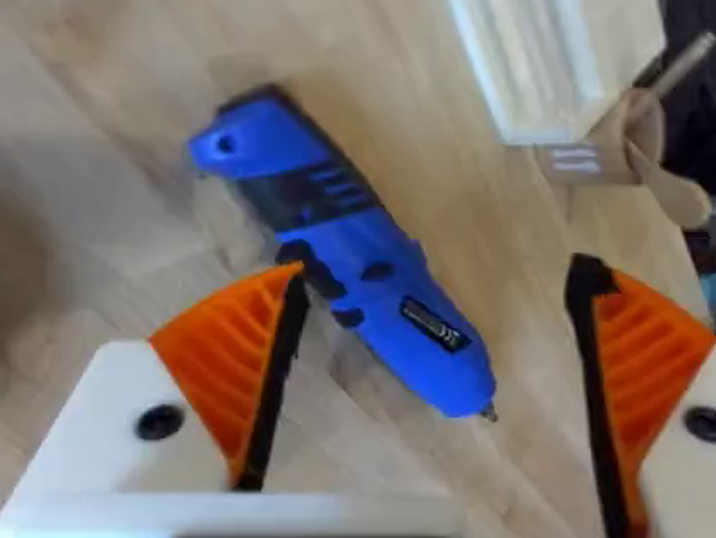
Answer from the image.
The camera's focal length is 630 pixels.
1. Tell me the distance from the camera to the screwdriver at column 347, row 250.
~26.8 cm
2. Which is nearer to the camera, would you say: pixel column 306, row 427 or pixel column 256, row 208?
Pixel column 256, row 208
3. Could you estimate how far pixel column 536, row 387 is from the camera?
~41.7 cm
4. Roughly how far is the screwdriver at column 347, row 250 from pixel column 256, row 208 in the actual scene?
~4.1 cm
